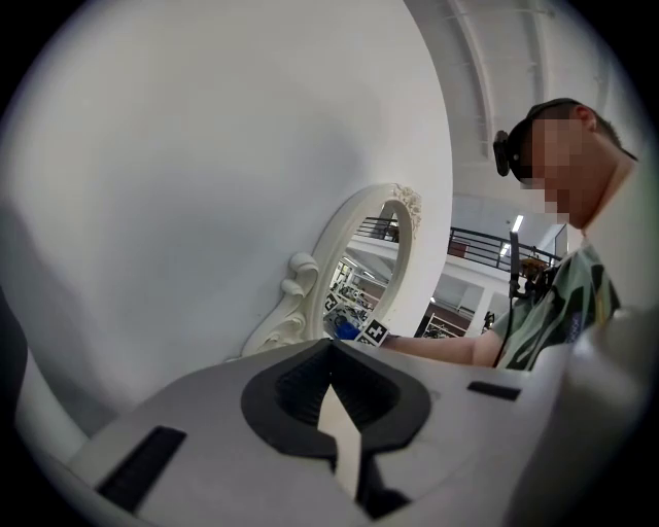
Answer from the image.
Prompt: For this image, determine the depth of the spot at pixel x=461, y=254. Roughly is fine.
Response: 316 centimetres.

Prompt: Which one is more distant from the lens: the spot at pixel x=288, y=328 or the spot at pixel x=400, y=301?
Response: The spot at pixel x=400, y=301 is the more distant one.

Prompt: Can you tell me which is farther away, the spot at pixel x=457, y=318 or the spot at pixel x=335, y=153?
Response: I think the spot at pixel x=457, y=318.

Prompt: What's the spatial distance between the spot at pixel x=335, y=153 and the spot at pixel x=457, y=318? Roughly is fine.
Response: It comes to 737 centimetres.

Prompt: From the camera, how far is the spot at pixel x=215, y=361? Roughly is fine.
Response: It's roughly 27 centimetres from the lens.

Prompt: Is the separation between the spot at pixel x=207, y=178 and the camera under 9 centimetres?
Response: no

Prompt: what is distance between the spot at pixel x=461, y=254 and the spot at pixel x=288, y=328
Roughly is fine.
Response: They're about 442 centimetres apart.

